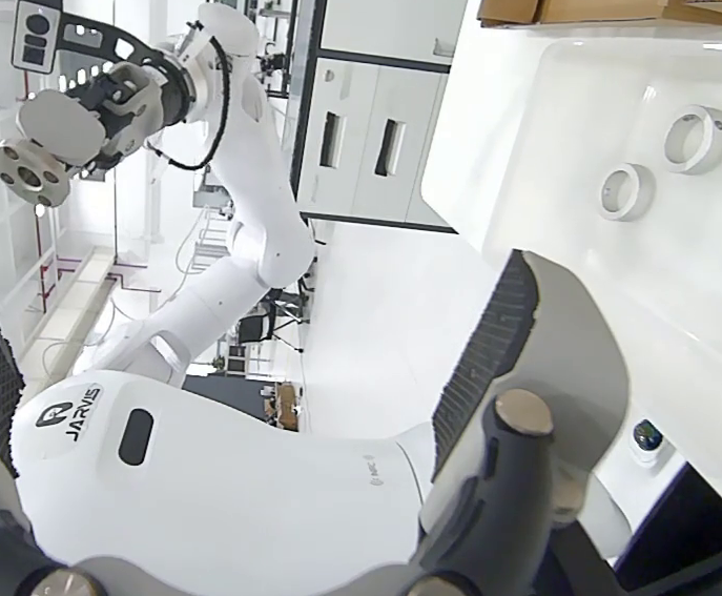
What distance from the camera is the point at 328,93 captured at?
1.037m

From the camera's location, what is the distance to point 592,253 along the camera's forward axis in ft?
1.720

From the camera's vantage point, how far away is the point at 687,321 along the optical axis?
417 mm

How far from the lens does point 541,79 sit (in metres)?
0.470

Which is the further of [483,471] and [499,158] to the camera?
[499,158]

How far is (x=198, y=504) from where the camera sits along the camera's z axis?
1.319ft

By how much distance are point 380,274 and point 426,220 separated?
7.678ft

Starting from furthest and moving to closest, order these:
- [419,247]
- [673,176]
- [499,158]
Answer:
[419,247] → [499,158] → [673,176]

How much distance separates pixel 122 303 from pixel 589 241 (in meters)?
6.766

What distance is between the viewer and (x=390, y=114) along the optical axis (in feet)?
3.603

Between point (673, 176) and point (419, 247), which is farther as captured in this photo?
point (419, 247)

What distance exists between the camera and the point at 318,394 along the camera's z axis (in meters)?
4.782

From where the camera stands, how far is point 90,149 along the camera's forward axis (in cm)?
32.1

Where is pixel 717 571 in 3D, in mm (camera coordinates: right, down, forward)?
(501, 388, 799)

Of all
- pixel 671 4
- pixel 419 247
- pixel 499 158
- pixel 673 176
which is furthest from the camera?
pixel 419 247

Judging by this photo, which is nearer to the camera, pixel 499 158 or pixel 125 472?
pixel 125 472

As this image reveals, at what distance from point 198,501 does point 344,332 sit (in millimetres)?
3912

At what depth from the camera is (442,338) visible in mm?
2642

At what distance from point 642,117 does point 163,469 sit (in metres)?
0.513

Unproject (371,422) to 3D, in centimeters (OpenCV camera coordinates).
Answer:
(2.4, 86.1, 355.9)

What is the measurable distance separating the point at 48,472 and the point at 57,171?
23.6 cm

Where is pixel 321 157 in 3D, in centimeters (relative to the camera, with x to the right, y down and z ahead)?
(-9.9, -30.4, 109.8)
